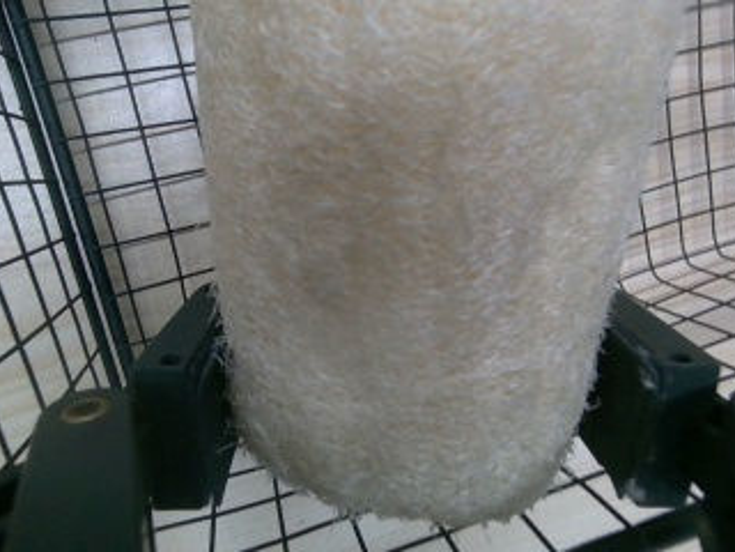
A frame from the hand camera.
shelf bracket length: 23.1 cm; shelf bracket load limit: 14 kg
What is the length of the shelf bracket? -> The shelf bracket is 23.1 cm long.
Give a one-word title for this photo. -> Grasp
So how far away from us is the point at <143, 339> in this picture? Use millimetres. -> 131mm, roughly.
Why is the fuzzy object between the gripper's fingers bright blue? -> It's cream, not bright blue.
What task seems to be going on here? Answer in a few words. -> Gripping a fuzzy object
how much farther is the point at <582, 525> compared to the point at <51, 100>
Use millimetres. -> Estimated 72mm.
Camera distance of the fuzzy cream roll at <430, 251>? Use millimetres. -> Approximately 44mm.
